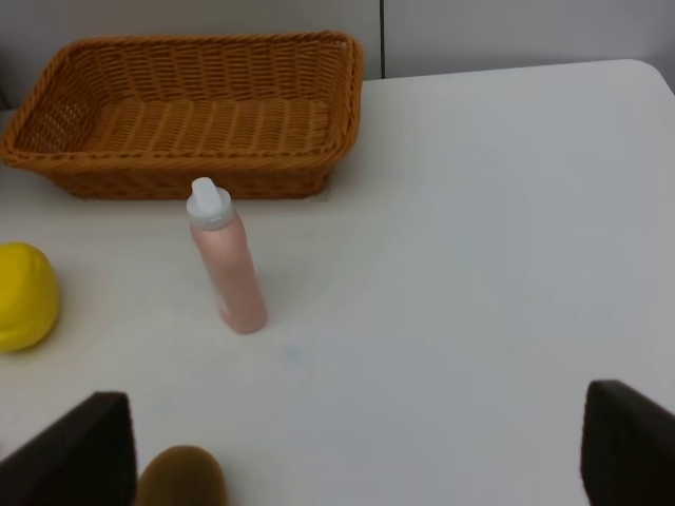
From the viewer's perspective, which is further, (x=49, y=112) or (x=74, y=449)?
(x=49, y=112)

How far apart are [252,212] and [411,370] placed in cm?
20.8

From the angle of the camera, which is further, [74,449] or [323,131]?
[323,131]

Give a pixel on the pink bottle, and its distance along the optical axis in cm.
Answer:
(228,257), 40.3 cm

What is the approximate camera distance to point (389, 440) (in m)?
0.398

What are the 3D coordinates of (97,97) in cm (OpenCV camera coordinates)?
(-24.7, -16.6, 66.6)

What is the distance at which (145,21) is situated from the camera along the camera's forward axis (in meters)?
0.668

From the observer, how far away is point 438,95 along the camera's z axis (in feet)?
2.107

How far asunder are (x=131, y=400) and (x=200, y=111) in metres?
0.335

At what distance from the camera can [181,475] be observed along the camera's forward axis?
1.152 ft

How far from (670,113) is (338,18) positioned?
13.13 inches

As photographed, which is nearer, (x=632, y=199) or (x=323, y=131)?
(x=632, y=199)

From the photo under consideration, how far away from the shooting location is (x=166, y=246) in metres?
0.531

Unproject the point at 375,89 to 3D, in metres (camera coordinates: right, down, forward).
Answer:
(0.042, -0.175, 0.662)

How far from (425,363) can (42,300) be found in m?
0.270

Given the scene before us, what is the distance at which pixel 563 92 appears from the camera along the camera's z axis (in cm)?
62.6

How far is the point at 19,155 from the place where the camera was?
0.529 meters

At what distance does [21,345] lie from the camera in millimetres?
445

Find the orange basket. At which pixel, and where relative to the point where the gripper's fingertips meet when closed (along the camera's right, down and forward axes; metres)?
(348, 95), offset (0.007, -0.173, 0.438)
